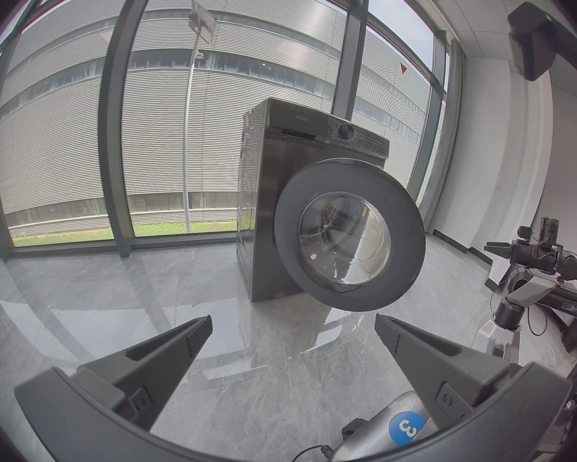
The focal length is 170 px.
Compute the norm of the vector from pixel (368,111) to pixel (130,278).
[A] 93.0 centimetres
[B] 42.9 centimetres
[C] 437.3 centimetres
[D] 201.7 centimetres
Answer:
D
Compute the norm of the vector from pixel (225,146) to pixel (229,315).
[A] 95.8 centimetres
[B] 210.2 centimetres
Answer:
A
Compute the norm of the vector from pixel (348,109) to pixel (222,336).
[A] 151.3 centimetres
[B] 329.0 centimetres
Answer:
A
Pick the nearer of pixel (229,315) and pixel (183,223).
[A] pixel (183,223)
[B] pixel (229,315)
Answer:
B
